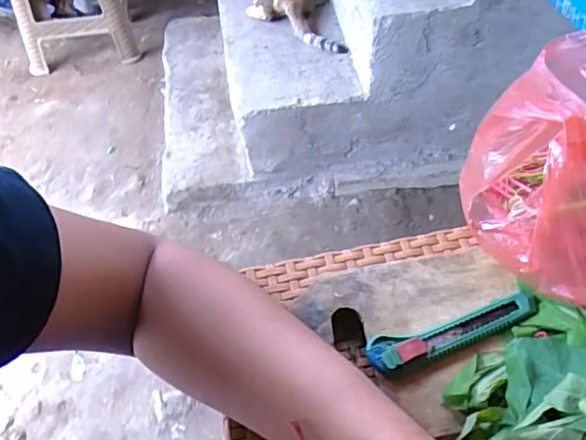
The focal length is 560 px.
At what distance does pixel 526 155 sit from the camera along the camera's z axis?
37.3 centimetres

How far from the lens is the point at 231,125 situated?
1723mm

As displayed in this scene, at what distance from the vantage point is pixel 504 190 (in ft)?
1.407

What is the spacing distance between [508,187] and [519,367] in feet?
0.442

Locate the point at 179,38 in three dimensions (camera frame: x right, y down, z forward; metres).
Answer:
(-0.433, -0.693, 2.159)

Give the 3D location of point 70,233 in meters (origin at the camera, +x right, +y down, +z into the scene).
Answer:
(-0.159, 0.010, 0.410)

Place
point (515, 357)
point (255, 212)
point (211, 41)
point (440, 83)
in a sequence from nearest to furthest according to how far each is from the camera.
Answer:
1. point (515, 357)
2. point (440, 83)
3. point (255, 212)
4. point (211, 41)

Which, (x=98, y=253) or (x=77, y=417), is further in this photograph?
(x=77, y=417)

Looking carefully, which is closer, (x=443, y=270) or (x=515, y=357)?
(x=515, y=357)

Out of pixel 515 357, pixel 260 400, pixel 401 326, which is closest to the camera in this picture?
pixel 260 400

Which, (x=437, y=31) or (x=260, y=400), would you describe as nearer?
(x=260, y=400)

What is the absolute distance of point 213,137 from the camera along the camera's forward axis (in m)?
1.715

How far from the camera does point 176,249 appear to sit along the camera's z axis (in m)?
0.419

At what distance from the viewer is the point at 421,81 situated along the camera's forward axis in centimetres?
137.4

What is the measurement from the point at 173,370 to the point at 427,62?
1.120 metres

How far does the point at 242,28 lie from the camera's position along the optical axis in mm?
1682

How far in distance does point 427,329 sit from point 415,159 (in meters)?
1.167

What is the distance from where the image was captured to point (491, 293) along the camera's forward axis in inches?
17.98

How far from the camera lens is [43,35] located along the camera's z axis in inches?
81.56

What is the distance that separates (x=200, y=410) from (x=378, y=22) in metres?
0.933

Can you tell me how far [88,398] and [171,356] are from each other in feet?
3.092

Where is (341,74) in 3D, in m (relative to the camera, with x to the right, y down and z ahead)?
(0.127, -0.381, 1.457)

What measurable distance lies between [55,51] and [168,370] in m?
2.105
